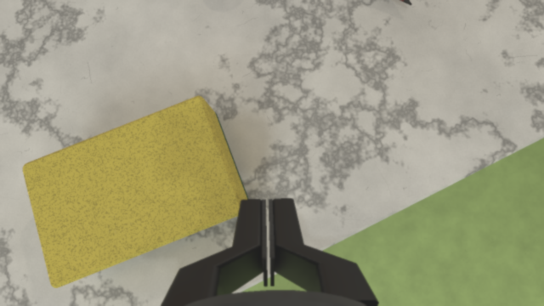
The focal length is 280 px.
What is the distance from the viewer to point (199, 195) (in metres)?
0.157

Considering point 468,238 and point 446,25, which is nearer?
point 446,25

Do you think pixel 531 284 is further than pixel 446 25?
Yes

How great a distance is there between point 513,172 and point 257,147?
3.241 feet

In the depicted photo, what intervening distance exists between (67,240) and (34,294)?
7.2 centimetres

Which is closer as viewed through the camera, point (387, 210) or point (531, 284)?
point (387, 210)

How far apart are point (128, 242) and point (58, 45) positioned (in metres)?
0.167

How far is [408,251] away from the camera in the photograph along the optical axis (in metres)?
0.834

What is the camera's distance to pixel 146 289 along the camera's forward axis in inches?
7.32

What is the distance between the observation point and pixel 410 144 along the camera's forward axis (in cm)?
19.2

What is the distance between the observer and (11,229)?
7.72 inches

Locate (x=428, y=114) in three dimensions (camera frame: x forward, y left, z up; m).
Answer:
(0.194, -0.107, 0.026)

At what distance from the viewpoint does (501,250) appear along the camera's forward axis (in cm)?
82.2

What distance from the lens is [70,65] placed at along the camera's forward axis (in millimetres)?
212

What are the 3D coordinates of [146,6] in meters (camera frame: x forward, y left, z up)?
(0.217, 0.096, 0.112)

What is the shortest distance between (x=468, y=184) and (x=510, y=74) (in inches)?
31.44

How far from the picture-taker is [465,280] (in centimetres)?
81.5

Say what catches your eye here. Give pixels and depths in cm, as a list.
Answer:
- sponge (133, 189): 15.9 cm
